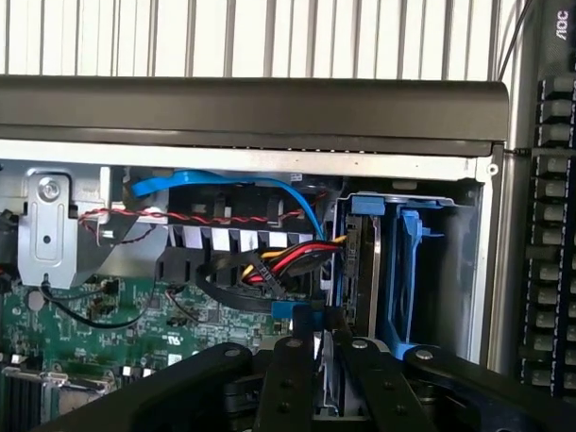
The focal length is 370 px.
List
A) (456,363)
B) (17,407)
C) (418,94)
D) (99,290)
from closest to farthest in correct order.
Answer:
(456,363)
(418,94)
(99,290)
(17,407)

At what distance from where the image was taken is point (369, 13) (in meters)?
0.350

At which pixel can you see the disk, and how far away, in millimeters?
(351, 278), 196 millimeters

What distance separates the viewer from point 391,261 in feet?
0.747

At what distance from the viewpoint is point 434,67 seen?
13.51 inches

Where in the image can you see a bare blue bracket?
[409,259]

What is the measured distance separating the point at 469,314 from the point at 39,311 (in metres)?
0.396

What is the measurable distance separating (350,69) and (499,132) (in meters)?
0.217

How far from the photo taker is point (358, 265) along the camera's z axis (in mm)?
197

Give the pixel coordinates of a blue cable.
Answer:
[224,181]

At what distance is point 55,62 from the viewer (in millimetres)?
390

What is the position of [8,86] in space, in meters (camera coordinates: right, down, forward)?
(-0.154, -0.071, 0.203)

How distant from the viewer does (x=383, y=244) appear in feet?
0.746

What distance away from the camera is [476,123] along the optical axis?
0.550ft

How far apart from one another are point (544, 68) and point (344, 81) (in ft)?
0.765

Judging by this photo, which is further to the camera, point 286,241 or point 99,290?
point 99,290

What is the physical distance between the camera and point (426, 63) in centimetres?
34.4

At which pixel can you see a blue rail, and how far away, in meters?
(393, 278), 0.229 meters

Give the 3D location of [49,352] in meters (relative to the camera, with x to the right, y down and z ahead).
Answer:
(-0.243, 0.139, 0.375)

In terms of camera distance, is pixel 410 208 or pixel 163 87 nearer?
pixel 163 87

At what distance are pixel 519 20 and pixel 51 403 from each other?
568mm
